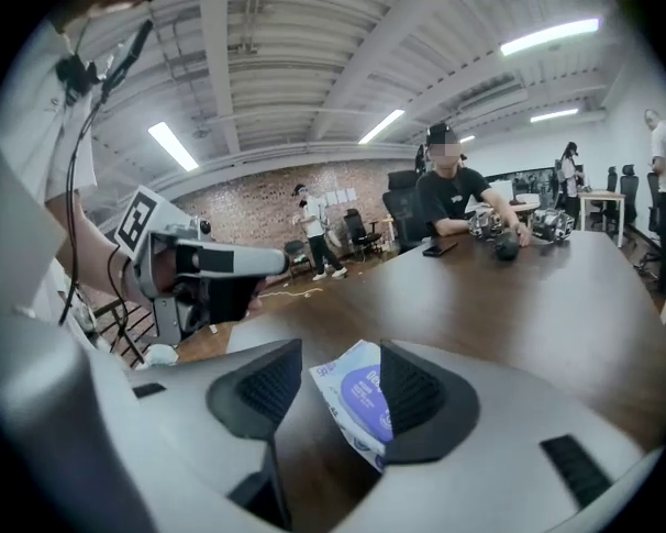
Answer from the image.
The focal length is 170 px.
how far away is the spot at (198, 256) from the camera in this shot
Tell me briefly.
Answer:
It's 13 centimeters away.
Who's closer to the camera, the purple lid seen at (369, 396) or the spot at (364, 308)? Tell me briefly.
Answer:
The purple lid seen at (369, 396) is closer.
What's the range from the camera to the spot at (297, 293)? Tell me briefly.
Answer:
It's roughly 274 centimeters from the lens.
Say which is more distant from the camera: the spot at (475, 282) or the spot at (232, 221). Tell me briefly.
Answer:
My answer is the spot at (232, 221).
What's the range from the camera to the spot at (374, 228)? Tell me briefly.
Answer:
Maybe 368 centimeters.
